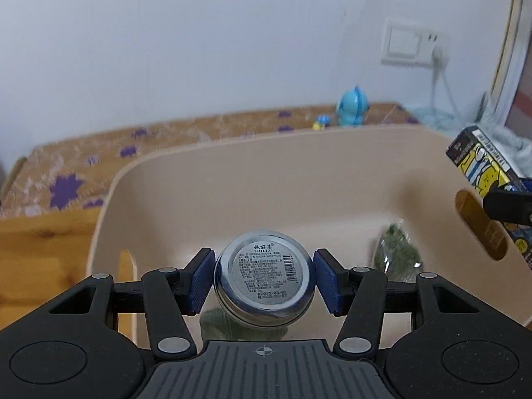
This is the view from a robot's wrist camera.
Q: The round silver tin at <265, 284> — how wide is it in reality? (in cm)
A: That'd be about 4.5 cm.
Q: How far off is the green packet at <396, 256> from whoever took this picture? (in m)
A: Depth: 0.265 m.
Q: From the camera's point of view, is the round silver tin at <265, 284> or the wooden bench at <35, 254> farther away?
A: The wooden bench is deeper.
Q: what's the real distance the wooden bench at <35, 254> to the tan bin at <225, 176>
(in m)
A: 0.257 m or so.
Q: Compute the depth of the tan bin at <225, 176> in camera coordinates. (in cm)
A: It's 25.5 cm away.
